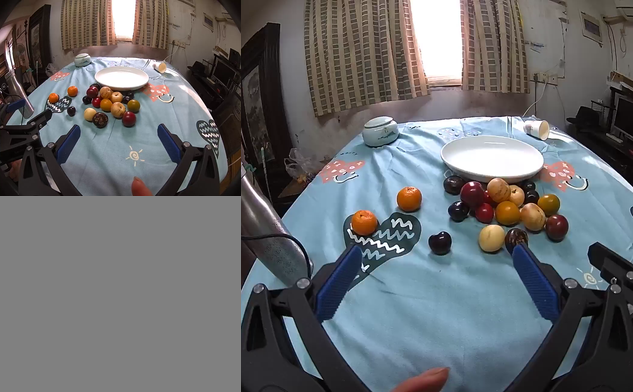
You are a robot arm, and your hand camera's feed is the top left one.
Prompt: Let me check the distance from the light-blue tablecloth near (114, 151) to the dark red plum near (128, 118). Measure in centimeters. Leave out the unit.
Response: 9.0

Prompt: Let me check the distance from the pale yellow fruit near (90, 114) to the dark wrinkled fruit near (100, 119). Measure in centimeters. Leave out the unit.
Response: 3.4

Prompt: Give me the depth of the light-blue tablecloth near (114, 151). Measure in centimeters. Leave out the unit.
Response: 18.9

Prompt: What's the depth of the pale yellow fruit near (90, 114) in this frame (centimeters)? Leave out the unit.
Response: 24.5

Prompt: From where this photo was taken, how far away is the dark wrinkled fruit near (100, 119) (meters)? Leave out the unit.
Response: 0.236

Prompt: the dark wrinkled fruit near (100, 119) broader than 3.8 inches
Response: no

